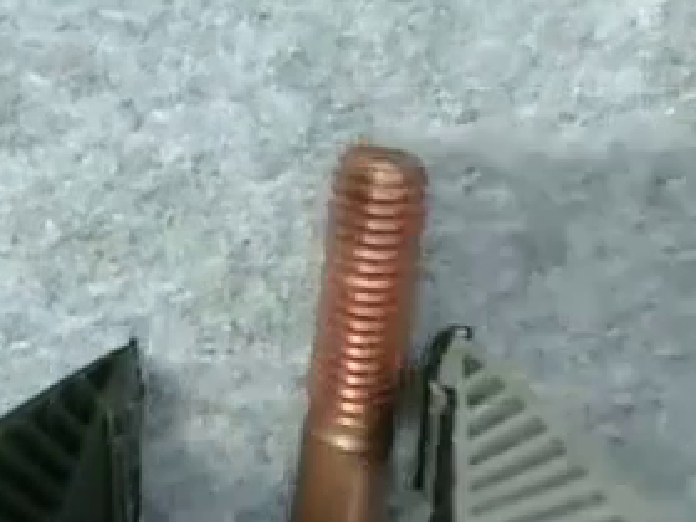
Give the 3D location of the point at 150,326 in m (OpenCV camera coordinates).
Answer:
(-0.021, 0.007, 0.120)

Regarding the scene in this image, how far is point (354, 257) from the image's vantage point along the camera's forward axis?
4.49 inches

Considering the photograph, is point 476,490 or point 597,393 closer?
point 476,490

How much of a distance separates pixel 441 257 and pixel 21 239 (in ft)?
0.146

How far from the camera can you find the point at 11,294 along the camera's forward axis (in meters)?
0.117

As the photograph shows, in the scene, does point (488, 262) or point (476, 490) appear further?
point (488, 262)

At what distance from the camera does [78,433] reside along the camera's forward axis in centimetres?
10.9

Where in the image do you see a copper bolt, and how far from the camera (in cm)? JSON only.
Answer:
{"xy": [346, 456], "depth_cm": 12.0}

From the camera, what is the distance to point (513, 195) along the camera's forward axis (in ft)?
0.389

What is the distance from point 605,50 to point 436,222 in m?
0.024

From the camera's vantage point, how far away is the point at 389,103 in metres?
0.114

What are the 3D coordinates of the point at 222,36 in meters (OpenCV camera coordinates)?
(-0.012, -0.022, 0.109)

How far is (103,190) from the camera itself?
0.114 metres

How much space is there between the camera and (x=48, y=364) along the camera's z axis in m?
0.120

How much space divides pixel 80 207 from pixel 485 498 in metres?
0.049

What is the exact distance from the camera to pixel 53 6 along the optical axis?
0.106 m
